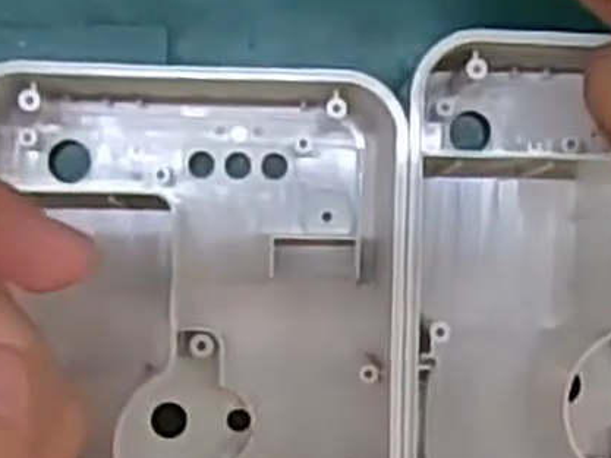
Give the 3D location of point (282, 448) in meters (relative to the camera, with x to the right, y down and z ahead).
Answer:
(-0.006, 0.055, 0.294)

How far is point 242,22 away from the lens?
297mm

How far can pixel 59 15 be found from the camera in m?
0.293

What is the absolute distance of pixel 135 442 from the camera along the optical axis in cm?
28.7

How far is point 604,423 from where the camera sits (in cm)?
29.2

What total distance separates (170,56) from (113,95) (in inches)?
0.89

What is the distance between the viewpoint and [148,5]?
11.65 inches

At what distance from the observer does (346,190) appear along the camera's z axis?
11.48 inches

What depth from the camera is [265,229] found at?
0.960ft

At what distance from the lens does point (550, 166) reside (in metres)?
0.295

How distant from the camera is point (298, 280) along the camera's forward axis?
0.297 meters

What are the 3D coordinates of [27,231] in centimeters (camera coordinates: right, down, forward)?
(-4.1, 0.0, 17.5)

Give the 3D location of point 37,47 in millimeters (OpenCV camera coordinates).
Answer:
(-66, -45, 291)
